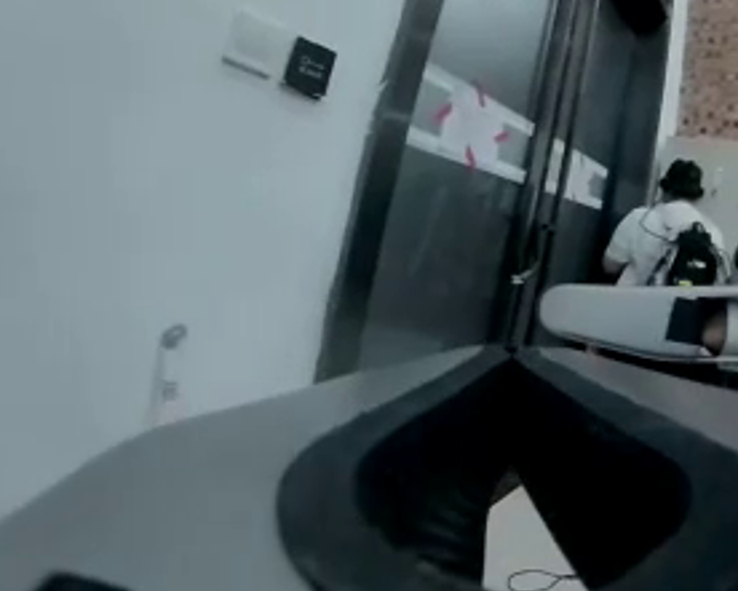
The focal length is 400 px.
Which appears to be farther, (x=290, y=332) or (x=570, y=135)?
(x=570, y=135)

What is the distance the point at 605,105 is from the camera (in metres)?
1.625

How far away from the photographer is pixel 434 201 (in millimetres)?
1134

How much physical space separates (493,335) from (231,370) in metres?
1.056

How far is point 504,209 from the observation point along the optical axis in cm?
135.4

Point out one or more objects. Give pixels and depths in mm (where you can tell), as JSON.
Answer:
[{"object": "broom handle", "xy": [169, 346], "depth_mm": 678}, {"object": "person", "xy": [680, 239]}]

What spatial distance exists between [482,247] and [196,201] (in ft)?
3.189

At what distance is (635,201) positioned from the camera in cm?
185.9

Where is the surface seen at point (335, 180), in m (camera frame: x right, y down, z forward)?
(-0.067, -0.205, 0.743)

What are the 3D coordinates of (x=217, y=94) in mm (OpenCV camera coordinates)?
(-242, -280, 574)

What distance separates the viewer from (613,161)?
1.849m

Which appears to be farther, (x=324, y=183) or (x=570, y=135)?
(x=570, y=135)

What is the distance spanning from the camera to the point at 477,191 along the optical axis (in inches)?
48.69

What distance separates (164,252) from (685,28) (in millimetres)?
3156

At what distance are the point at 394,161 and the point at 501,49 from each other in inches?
27.65

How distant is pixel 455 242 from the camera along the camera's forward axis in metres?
1.250

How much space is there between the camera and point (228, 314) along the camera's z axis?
0.721 meters

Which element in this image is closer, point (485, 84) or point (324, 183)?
point (324, 183)
